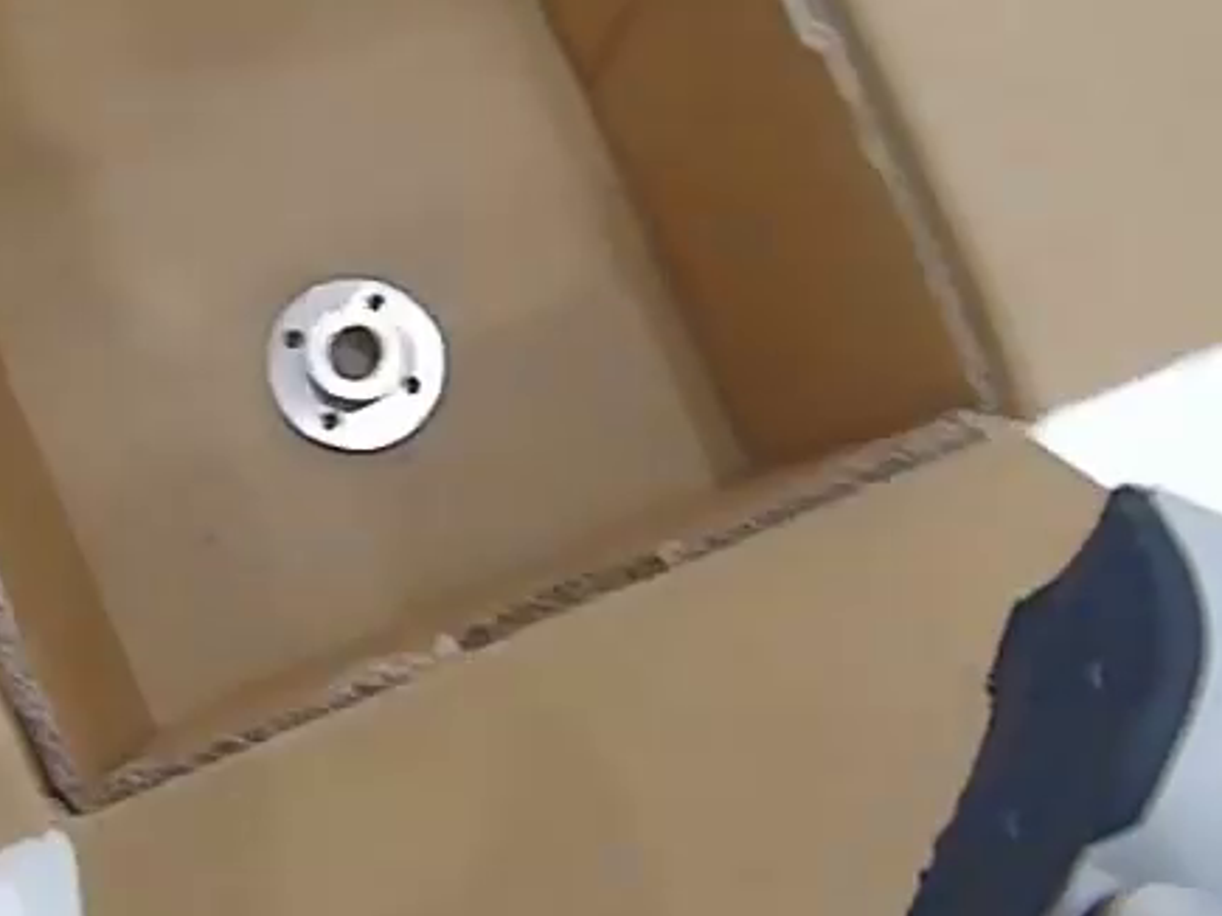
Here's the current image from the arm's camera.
width across the flange near (355, 358) ... 5.8 cm
the box near (630, 15) depth (from camera) ... 40.4 cm
the flange near (355, 358) to the box near (630, 15) dist ... 13.7 cm
